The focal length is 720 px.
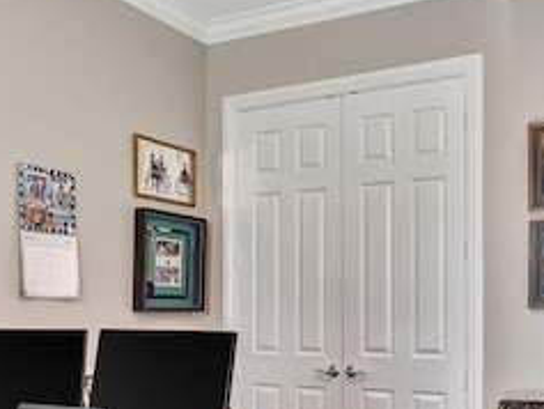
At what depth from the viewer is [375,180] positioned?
12.9 ft

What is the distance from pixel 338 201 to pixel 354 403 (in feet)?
3.72

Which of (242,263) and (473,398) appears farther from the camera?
(242,263)

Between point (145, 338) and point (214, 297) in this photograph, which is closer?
point (145, 338)

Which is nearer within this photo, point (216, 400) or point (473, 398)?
point (216, 400)

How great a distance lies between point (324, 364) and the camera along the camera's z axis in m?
3.97

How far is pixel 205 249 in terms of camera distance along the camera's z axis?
443 centimetres

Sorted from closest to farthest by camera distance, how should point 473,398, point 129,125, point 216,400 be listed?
point 216,400
point 473,398
point 129,125

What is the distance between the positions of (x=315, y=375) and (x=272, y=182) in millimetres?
1164

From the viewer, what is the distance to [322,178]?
4.14m

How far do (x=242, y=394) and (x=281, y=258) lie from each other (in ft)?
2.80

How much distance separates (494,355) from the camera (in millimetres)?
3417

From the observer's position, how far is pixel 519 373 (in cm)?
333

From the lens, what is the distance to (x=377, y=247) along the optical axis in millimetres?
3879

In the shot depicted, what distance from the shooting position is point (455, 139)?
146 inches

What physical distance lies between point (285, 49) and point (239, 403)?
2110 mm

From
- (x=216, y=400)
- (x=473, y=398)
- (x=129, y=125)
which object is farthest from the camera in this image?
(x=129, y=125)

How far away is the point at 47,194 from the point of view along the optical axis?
356 cm

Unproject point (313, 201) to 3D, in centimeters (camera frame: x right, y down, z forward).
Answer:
(25, -1, 416)

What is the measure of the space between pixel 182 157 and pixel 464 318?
1.92m

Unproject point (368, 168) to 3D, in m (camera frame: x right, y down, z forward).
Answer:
(0.54, -0.19, 3.97)

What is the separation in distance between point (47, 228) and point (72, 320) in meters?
0.46

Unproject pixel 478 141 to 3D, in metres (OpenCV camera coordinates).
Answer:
(1.06, -0.32, 3.62)
